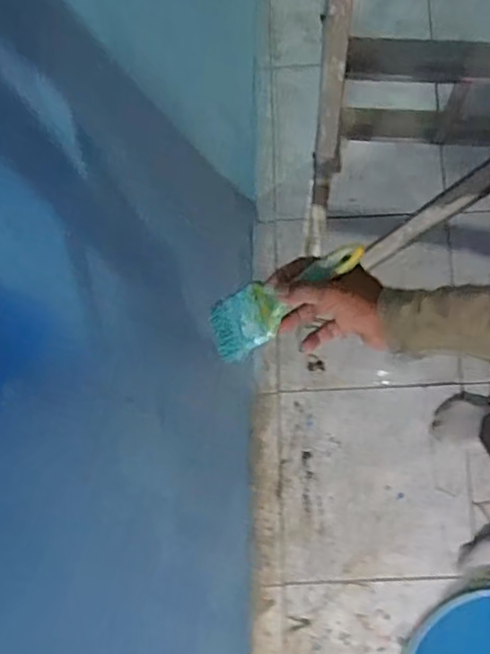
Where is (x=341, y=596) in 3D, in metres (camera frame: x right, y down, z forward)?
(0.203, 0.555, 1.234)

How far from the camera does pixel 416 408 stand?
4.233 feet

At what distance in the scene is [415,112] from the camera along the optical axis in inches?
45.14

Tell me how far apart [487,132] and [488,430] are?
1.913 feet

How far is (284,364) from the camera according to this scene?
4.420ft

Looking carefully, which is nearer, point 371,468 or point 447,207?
point 447,207

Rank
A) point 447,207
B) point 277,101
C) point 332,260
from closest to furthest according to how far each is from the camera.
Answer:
point 332,260, point 447,207, point 277,101

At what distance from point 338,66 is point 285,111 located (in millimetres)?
946

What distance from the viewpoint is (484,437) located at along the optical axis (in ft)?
3.388

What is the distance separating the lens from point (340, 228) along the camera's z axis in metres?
1.402

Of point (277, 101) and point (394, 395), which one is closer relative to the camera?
point (394, 395)

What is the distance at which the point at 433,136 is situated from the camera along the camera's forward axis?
118.5 centimetres

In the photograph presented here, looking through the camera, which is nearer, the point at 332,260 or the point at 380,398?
the point at 332,260

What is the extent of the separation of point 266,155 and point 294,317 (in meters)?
0.899

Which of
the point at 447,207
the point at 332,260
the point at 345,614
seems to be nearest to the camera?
the point at 332,260

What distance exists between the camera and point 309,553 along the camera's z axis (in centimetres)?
126.3

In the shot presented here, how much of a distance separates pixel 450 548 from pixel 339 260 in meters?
0.895

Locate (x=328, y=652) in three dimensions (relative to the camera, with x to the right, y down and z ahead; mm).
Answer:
(171, 656, 1209)

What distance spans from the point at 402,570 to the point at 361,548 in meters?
0.096

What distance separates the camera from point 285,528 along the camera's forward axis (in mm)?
1280

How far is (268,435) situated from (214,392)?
0.489 feet

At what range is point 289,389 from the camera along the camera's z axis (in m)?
1.347

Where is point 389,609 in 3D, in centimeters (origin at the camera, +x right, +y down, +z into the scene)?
(29.9, 57.9, 121.1)
